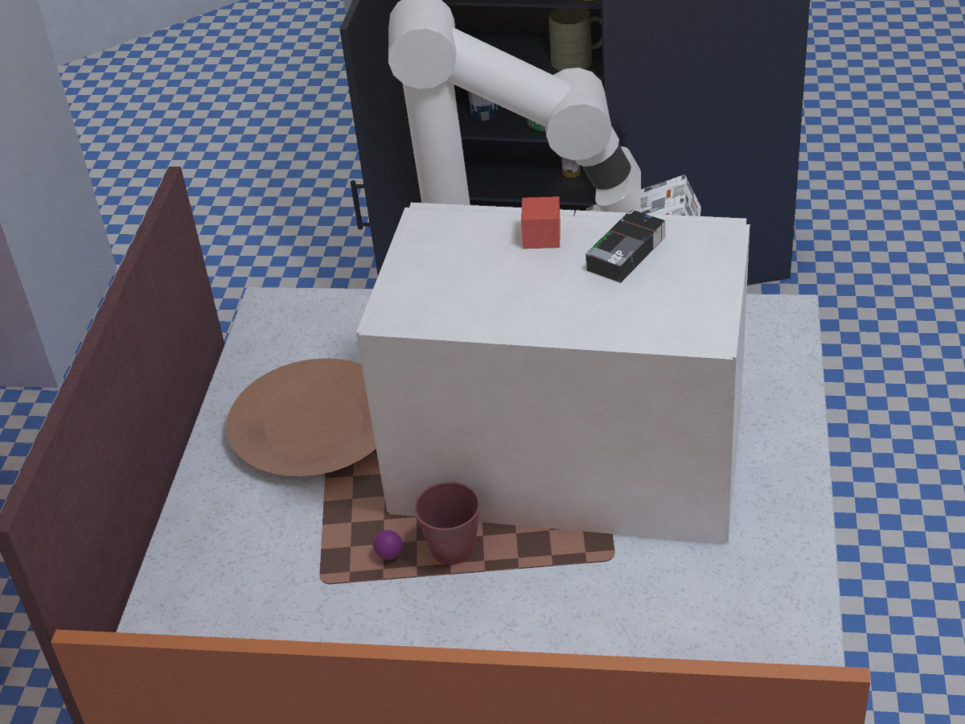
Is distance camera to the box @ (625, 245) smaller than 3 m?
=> Yes
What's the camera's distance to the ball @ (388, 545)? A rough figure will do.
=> Roughly 2.0 m
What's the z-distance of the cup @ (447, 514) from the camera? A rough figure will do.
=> Roughly 2.1 m
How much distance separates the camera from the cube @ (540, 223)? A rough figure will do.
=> Roughly 2.0 m
